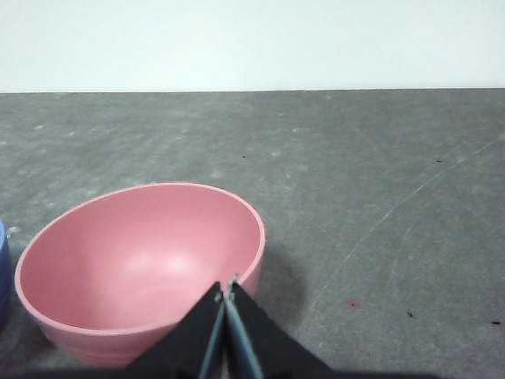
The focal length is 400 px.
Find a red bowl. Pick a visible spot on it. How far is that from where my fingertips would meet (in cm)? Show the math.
Where the fingertips would meet: at (225, 291), depth ≈ 13.4 cm
Red bowl: at (107, 278), depth ≈ 30.5 cm
Forward = object depth - fingertip depth = 30.5 - 13.4 = 17.1 cm
Right of the fingertips ≈ -8.9 cm
Down from the fingertips ≈ 2.3 cm
Straight-line distance = √(forward² + right² + down²) = √(17.1² + (-8.9)² + 2.3²) = 19.4 cm
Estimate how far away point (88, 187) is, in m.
0.476
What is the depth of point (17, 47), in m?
0.817
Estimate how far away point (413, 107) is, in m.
0.621
